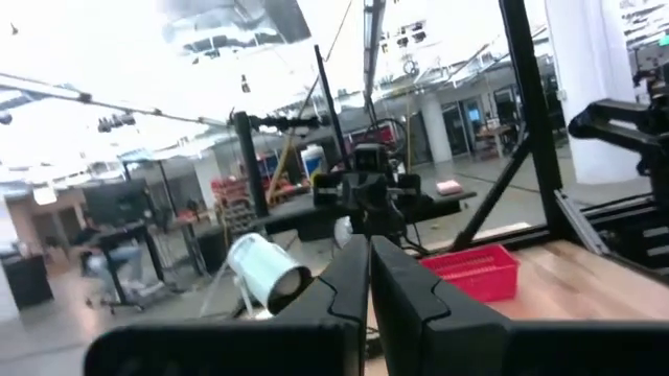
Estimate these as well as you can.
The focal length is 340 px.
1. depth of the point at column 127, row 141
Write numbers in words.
four hundred fourteen centimetres
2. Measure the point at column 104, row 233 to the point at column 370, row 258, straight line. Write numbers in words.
three hundred eighty-six centimetres
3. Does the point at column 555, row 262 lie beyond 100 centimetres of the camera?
no
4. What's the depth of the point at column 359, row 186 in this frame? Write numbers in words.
fifty-four centimetres
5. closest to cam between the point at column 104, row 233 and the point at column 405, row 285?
the point at column 405, row 285
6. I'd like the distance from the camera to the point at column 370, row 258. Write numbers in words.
nine centimetres
